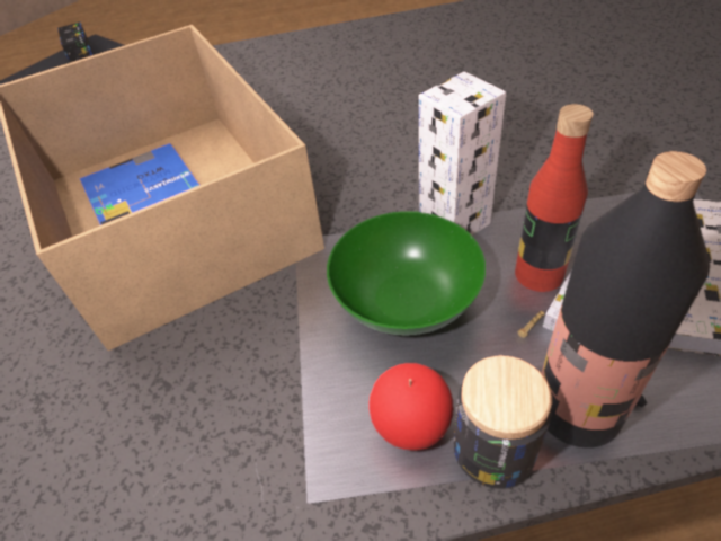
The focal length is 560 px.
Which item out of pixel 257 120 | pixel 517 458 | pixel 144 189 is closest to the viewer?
pixel 517 458

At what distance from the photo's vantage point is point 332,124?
97.0 cm

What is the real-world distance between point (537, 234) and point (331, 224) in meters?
0.297

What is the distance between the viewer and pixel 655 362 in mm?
449

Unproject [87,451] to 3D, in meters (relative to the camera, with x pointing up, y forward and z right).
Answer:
(-0.192, 0.596, -0.290)

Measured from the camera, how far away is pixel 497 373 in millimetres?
485

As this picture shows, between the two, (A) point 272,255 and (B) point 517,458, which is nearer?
(B) point 517,458

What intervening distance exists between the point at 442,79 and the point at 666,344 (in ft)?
2.419

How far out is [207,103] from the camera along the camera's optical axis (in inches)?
38.44

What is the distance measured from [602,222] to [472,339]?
0.273m

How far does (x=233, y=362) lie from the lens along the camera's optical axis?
65.7cm

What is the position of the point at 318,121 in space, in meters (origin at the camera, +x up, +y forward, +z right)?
(0.261, 0.981, -0.074)

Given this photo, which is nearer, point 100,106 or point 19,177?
point 19,177

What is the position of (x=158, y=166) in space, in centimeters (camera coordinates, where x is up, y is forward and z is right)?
(16.8, 90.6, -32.6)

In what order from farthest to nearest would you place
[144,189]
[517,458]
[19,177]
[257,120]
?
[144,189]
[257,120]
[19,177]
[517,458]

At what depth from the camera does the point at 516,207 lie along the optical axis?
79.2cm

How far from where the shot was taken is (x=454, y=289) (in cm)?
68.5

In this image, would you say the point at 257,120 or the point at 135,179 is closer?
the point at 257,120

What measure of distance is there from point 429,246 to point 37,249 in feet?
1.446

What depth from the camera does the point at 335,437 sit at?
0.582 meters

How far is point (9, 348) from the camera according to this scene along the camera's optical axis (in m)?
0.698

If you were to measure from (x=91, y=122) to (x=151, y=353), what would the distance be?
43.9 cm

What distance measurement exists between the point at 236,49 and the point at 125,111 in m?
0.368
